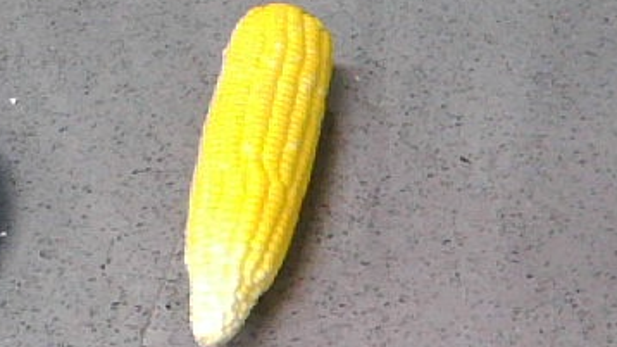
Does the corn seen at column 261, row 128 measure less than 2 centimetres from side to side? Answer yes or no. no
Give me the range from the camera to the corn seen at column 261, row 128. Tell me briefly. Around 35.5 centimetres.
